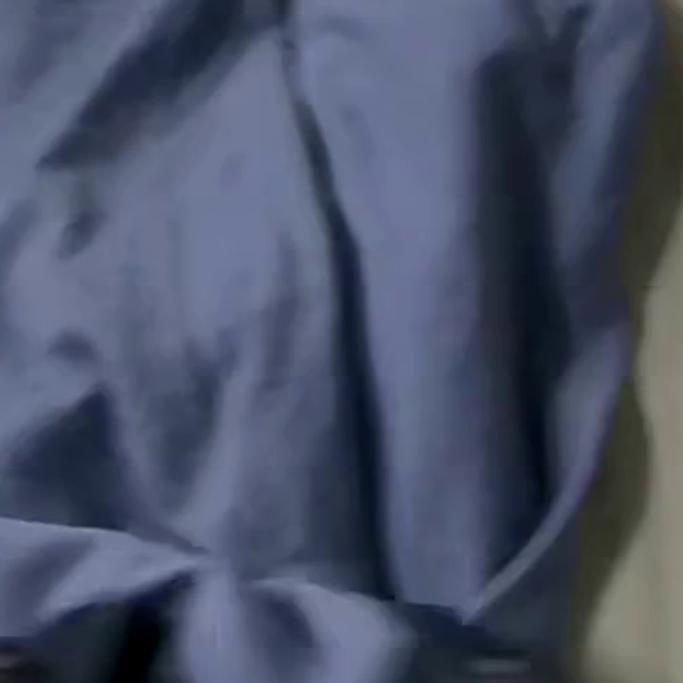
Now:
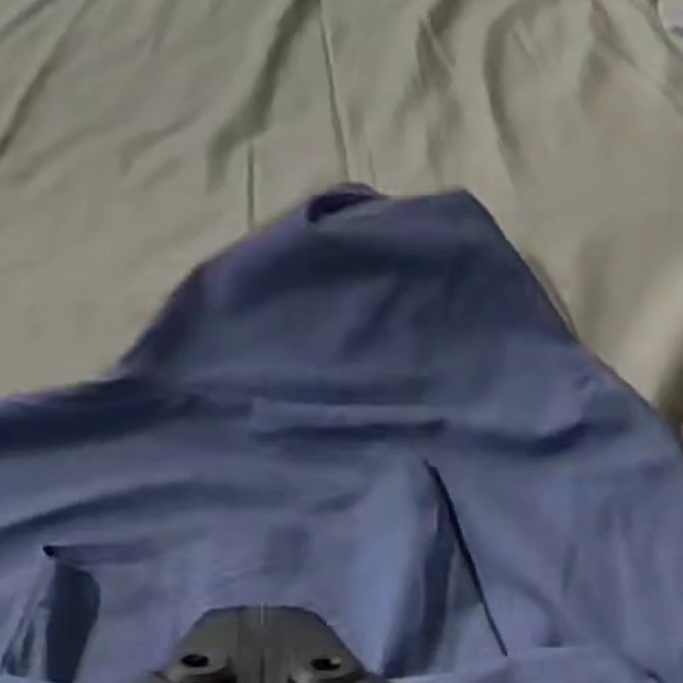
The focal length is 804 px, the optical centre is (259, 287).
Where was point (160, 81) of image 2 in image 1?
out of view
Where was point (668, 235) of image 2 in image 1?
out of view
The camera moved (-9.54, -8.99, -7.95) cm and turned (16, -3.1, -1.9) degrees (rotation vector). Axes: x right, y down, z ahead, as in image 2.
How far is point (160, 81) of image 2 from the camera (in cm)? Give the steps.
Match in image 1: out of view, so can't triangulate
Estimated depth ≈ 62.2 cm
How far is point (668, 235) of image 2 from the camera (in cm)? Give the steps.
Match in image 1: out of view, so can't triangulate
Estimated depth ≈ 39.1 cm
